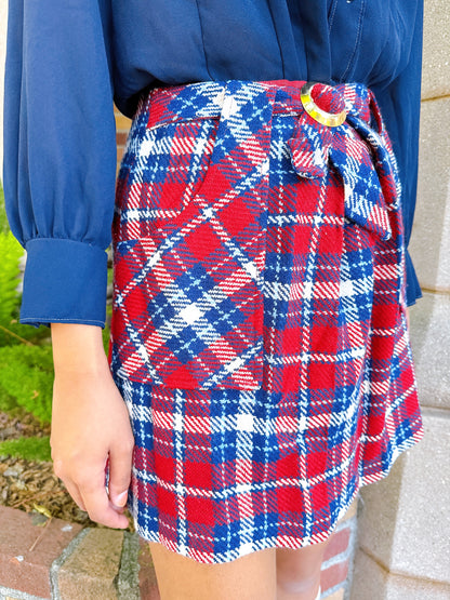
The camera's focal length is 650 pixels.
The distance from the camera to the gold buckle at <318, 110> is 0.604 meters.
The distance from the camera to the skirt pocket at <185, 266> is 0.575 meters.
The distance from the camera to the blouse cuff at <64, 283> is 0.564 meters.
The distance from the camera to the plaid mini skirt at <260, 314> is 0.582 meters.
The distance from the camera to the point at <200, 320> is 0.581 meters.
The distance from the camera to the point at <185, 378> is 0.581 meters.
